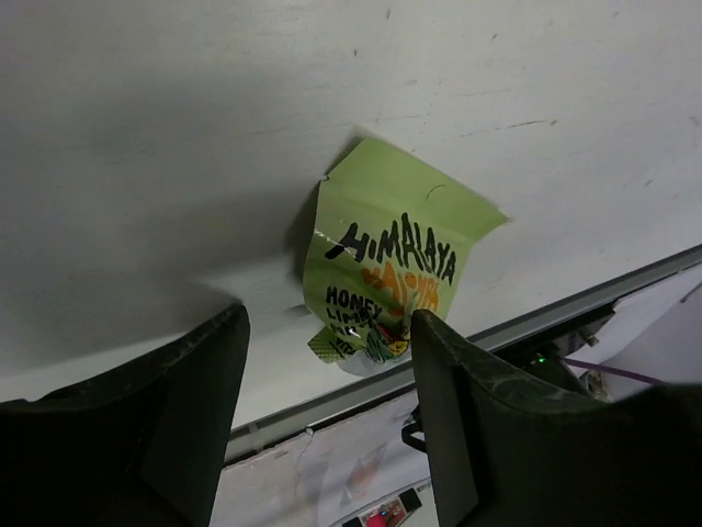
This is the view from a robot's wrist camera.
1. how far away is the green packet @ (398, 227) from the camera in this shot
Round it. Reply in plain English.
Looks like 14 centimetres.
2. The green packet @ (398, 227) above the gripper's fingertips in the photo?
Yes.
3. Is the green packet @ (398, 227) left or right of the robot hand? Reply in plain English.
Confirmed: right.
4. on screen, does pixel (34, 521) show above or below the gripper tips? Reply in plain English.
In the camera image, pixel (34, 521) is below the gripper tips.
